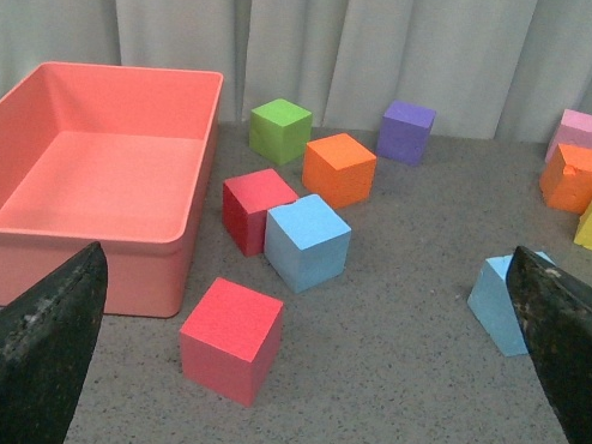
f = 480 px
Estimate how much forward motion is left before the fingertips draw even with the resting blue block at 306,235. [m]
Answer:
Roughly 0.266 m
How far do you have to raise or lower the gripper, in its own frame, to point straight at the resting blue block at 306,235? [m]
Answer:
0.196 m down
